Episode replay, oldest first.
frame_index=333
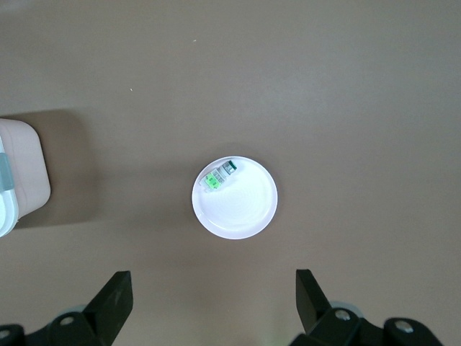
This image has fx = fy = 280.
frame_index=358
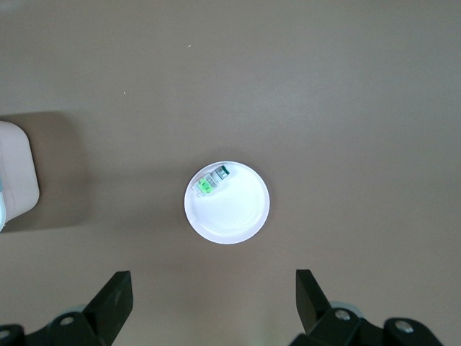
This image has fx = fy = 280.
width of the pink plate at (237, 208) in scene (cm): 18.6
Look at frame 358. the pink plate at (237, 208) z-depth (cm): 62.2
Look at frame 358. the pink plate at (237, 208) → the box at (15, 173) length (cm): 44.8
